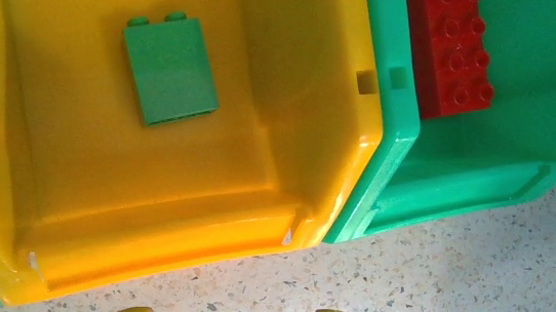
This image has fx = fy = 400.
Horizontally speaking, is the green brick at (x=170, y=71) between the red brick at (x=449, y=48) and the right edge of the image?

No.

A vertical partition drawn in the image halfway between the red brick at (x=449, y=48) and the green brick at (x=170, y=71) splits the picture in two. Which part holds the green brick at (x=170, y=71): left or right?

Left.

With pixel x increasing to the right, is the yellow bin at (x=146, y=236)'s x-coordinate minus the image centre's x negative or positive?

Negative.

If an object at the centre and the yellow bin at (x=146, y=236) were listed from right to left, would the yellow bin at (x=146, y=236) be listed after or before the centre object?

After.

